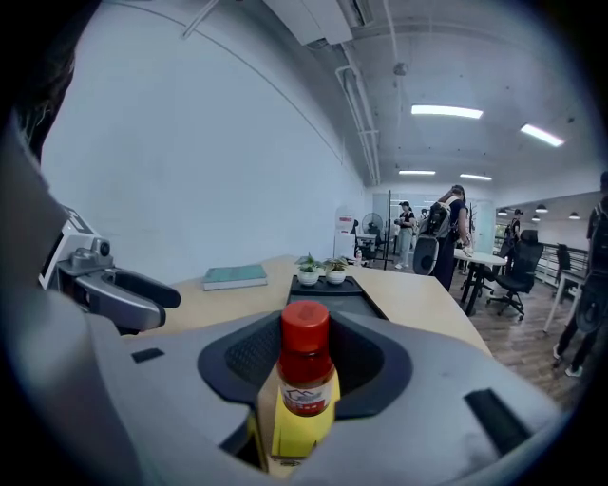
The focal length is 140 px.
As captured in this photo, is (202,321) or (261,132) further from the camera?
(261,132)

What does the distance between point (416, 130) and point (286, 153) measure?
3.869m

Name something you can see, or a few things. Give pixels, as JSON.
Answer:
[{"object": "small bottle", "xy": [306, 379]}]

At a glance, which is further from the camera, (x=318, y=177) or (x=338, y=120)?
(x=338, y=120)

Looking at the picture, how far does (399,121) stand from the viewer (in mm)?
1930

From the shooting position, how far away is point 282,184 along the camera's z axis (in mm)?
1114

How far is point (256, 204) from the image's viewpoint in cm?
90.7

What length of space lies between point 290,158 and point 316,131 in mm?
816

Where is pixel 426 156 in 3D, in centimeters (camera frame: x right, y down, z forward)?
(392.6, -269.2, 338.2)

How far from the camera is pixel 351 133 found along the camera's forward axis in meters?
2.855

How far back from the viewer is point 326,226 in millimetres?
1986

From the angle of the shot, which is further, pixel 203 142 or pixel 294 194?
pixel 294 194

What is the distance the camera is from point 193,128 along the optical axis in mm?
484

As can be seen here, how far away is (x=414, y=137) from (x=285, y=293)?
15.770ft

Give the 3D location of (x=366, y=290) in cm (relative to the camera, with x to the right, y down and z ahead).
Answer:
(24.7, 20.6, 52.6)

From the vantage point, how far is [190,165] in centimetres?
52.1

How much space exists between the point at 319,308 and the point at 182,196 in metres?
0.736

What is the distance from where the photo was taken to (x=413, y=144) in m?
3.085
